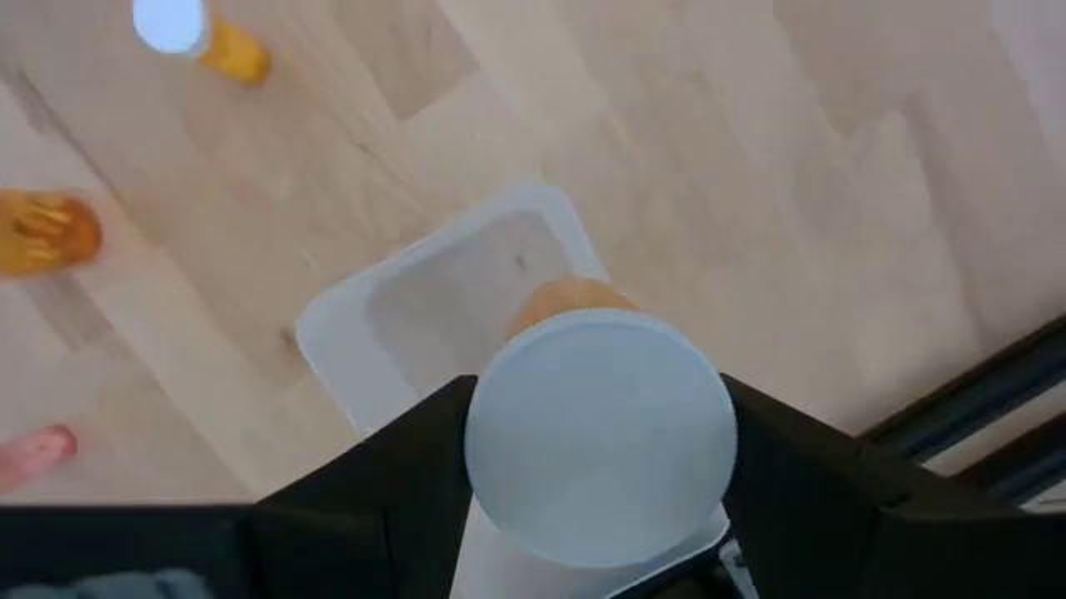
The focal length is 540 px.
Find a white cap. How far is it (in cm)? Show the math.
Position in the image: (602, 423)
Opposite edges: (465, 438), (735, 438)
Apparent span = 735 - 465 = 270 px
Real span ~ 4.4 cm
Distance from the camera = focal length * real span / apparent span = 540 * 4.4 / 270 = 8.8 cm
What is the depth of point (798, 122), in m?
0.275
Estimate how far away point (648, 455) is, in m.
0.085
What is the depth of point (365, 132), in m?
0.268
